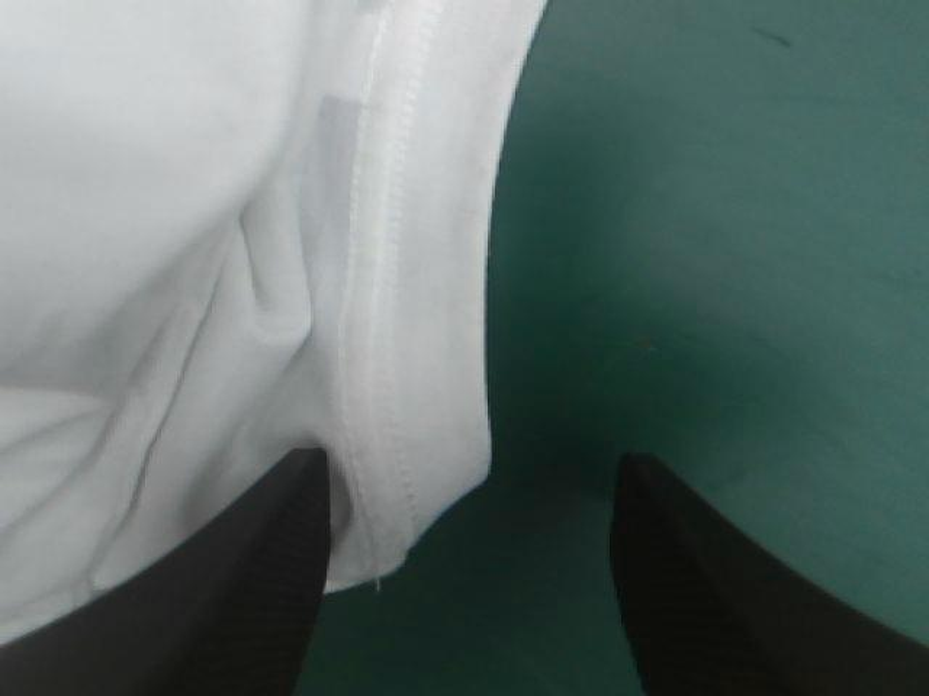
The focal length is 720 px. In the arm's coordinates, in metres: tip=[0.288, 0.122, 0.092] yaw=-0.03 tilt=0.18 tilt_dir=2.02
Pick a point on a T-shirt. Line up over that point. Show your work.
T-shirt: at (247, 184)
Going straight down, the gripper lands at: (475, 475)
Offset right in the image ≈ -0.030 m
Offset up in the image ≈ 0.053 m
Image right, in the arm's axes = (cos(yaw), sin(yaw)) = (cos(-0.03), sin(-0.03)) = (1.000, -0.030)
Image up, in the arm's axes = (-sin(yaw), cos(yaw)) = (0.030, 1.000)
Move = offset right · image right + offset up · image up = -0.030 · (1.000, -0.030) + 0.053 · (0.030, 1.000) = (-0.028, 0.054) m
New position = tip + move = (0.288, 0.122) + (-0.028, 0.054) = (0.260, 0.176) m
Length of the move = √((-0.028)² + 0.054²) = 0.061 m
Lined up already (within 0.02 m)? 0.061 ≥ 0.02, so no
